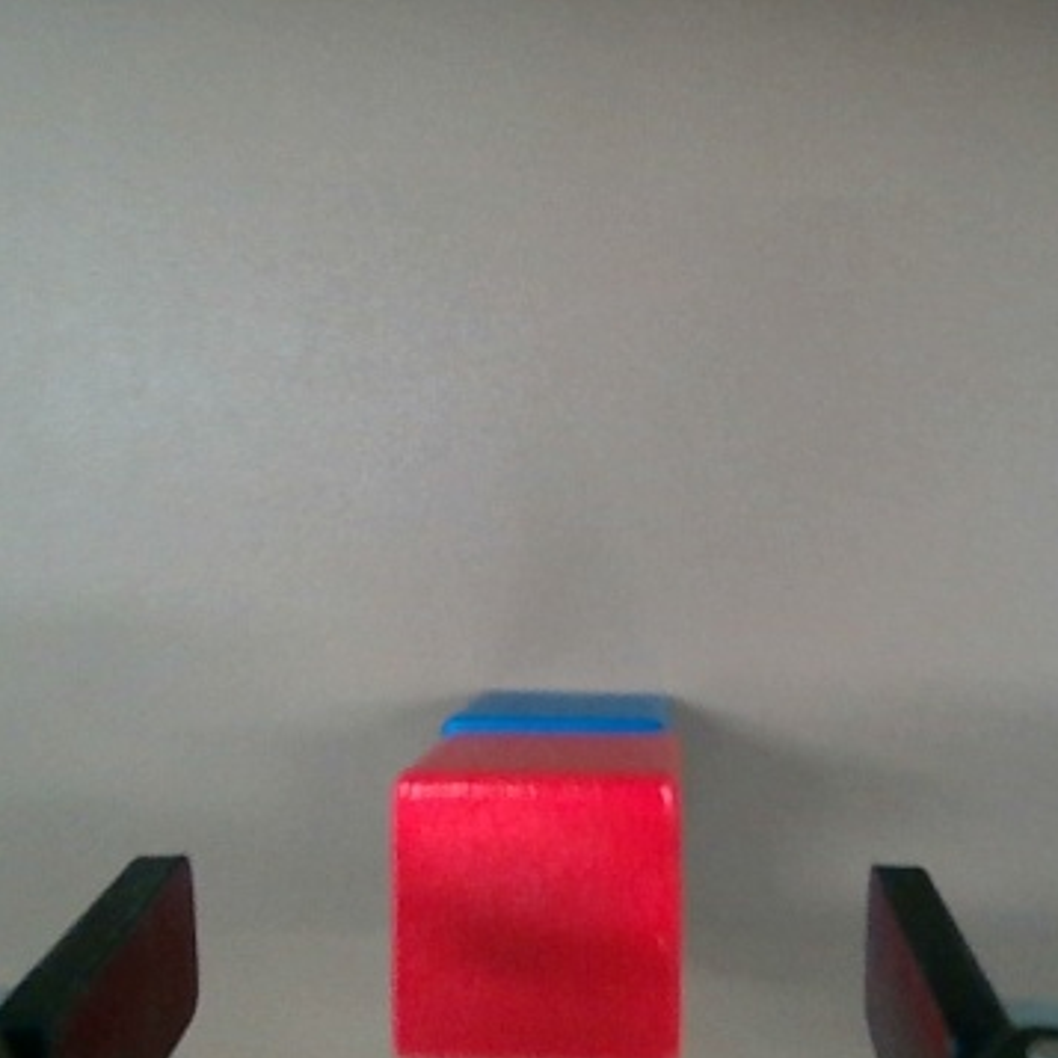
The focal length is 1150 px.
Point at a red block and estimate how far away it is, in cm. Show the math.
Position in the image: (534, 843)
Edges: (395, 899), (680, 899)
Size in pixels = 680 - 395 = 285 px
Actual size ≈ 4.8 cm
Depth = focal length · actual size / size in pixels = 1150 · 4.8 / 285 = 19.4 cm
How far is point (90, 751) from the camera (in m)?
0.300
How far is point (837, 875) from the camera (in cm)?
28.6
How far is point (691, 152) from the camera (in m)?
0.299
